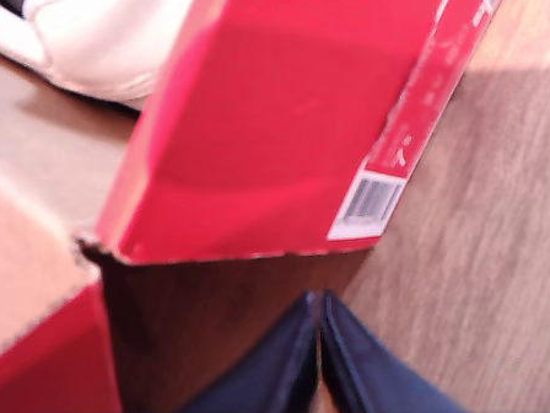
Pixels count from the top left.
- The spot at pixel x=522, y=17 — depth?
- 6.1 inches
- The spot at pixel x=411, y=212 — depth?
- 6.7 inches
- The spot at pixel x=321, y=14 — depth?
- 3.3 inches
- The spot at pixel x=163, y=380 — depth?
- 8.6 inches
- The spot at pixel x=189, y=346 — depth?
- 8.4 inches
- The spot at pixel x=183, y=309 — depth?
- 8.5 inches
